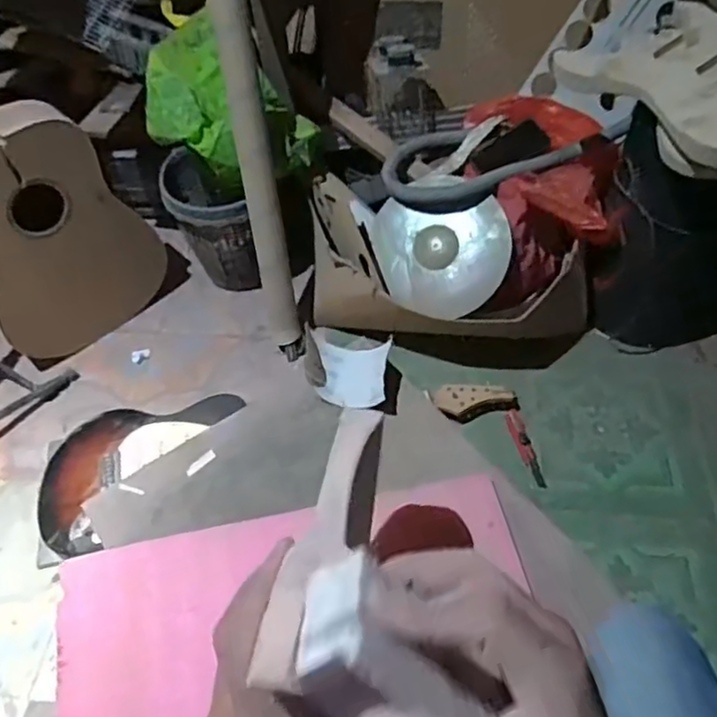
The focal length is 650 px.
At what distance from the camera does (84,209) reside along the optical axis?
1.349m

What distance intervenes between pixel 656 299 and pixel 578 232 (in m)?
0.228

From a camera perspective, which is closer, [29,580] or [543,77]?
[29,580]

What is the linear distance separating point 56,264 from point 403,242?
715 millimetres

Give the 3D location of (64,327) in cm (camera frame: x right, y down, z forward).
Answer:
(-64.6, -6.5, 146.0)

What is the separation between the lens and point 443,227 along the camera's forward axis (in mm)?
1316

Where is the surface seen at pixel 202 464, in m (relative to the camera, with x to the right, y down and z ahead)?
(-0.204, 0.140, 0.849)

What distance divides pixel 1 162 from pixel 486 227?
882mm

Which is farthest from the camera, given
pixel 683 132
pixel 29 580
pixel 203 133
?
pixel 203 133

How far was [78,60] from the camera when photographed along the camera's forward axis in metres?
1.427

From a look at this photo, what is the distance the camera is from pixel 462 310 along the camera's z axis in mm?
1307

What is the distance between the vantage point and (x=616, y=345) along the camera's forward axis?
4.709 ft

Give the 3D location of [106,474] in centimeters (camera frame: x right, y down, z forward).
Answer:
(-47.7, 22.0, 123.1)

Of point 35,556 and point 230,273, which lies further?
point 230,273

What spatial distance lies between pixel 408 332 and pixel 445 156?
0.393 m

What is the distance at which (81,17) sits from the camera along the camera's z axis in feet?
4.521

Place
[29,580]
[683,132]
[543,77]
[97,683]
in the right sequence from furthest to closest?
[543,77] → [29,580] → [683,132] → [97,683]

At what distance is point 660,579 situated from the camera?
3.642 feet

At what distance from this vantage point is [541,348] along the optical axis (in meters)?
1.400

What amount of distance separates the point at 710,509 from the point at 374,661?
1.108 metres

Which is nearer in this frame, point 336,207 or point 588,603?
point 588,603

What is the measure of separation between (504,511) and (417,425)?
6.29 inches

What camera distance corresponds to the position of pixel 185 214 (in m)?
1.411
